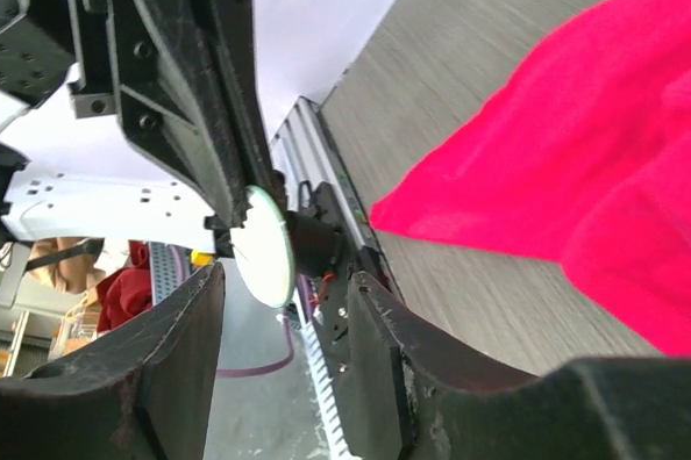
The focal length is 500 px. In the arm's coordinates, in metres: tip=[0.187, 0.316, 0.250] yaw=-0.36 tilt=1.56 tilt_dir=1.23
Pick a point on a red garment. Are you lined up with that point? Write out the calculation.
Red garment: at (607, 173)
Spot straight below the gripper: (666, 416)
Offset right in the image: about 0.032 m (measured in the arm's xy plane; from this camera angle, the point appears left of the landing spot)
Offset up in the image: about 0.137 m
Image right, in the arm's axes = (cos(yaw), sin(yaw)) = (cos(-0.36), sin(-0.36)) = (0.936, -0.352)
Image up, in the arm's axes = (-sin(yaw), cos(yaw)) = (0.352, 0.936)
Move = offset right * image right + offset up * image up = 0.032 * (0.936, -0.352) + 0.137 * (0.352, 0.936) = (0.078, 0.117) m
Target = tip + move = (0.187, 0.316) + (0.078, 0.117) = (0.265, 0.433) m
Length of the move = sqrt(0.078^2 + 0.117^2) = 0.141 m
Lined up (within 0.02 m)? 0.141 >= 0.02, so no
